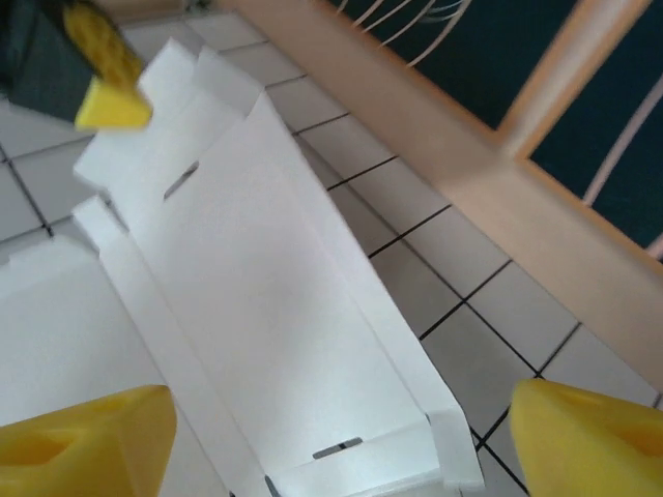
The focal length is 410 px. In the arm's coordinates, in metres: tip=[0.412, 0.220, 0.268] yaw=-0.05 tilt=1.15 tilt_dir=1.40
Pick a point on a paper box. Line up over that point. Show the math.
Paper box: at (259, 290)
Going straight down, the gripper lands: below the image
Offset right in the image ≈ -0.017 m
Offset up in the image ≈ 0.107 m
Image right, in the arm's axes = (cos(yaw), sin(yaw)) = (cos(-0.05), sin(-0.05)) = (0.999, -0.050)
Image up, in the arm's axes = (-sin(yaw), cos(yaw)) = (0.050, 0.999)
Move = offset right · image right + offset up · image up = -0.017 · (0.999, -0.050) + 0.107 · (0.050, 0.999) = (-0.012, 0.108) m
Target = tip + move = (0.412, 0.220) + (-0.012, 0.108) = (0.400, 0.328) m
Distance to move = √((-0.012)² + 0.108²) = 0.109 m
Lined up before moving (within 0.02 m)? 0.109 ≥ 0.02, so no
